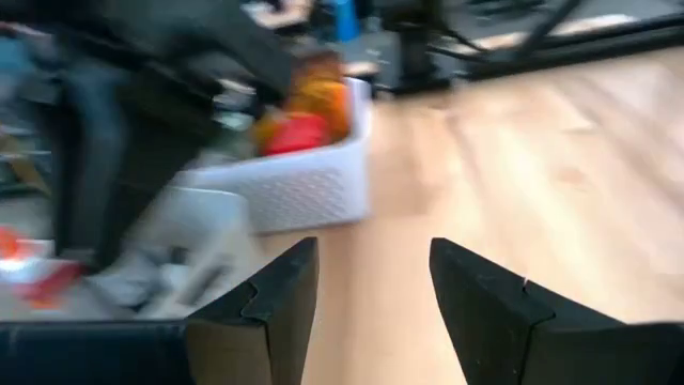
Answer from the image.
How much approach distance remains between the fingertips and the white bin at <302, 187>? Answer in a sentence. To be level with the white bin at <302, 187>, the gripper must still advance 18.0 centimeters.
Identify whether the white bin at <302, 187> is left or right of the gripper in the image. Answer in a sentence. The side of the gripper that the white bin at <302, 187> is on is the left.
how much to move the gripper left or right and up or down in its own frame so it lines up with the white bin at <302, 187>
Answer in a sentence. Aligning the claw with the white bin at <302, 187> in the end effector's frame takes 4.6 centimeters left and 3.8 centimeters down.
